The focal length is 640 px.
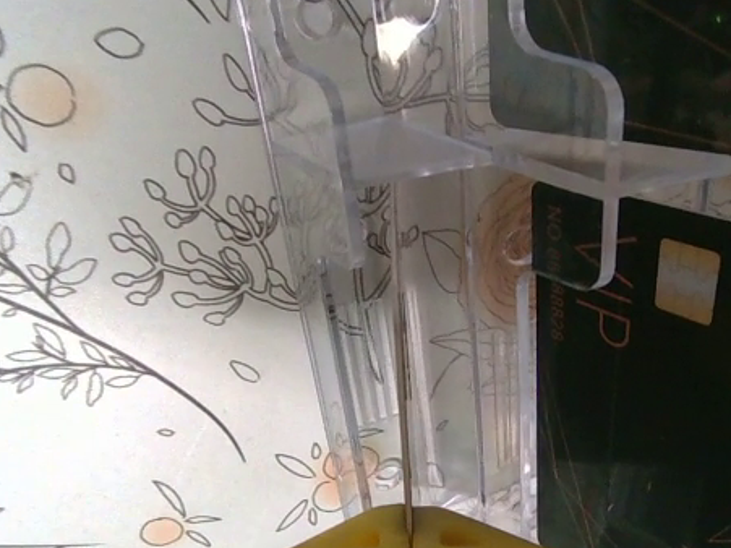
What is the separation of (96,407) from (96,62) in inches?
2.41

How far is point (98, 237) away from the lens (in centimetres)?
10.7

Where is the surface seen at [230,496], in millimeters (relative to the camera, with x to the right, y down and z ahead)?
(-29, 48, 136)

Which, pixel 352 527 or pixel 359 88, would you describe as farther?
pixel 359 88

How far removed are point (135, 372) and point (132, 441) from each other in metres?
0.016

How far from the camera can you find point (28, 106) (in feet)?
0.318

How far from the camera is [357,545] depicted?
0.256ft

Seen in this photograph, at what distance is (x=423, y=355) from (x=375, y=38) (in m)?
0.064

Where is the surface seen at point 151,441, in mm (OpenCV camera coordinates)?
(-42, 33, 125)

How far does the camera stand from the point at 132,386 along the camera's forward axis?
120 millimetres

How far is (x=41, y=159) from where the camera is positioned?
10.0cm

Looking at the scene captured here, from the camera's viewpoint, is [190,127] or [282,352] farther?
[282,352]

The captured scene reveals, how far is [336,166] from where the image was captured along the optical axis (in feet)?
0.370

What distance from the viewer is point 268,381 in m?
0.128

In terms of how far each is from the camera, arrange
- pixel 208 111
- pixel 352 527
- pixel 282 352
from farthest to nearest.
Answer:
pixel 282 352 > pixel 208 111 > pixel 352 527

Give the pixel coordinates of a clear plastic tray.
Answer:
(412, 151)

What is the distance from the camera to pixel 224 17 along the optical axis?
100 millimetres
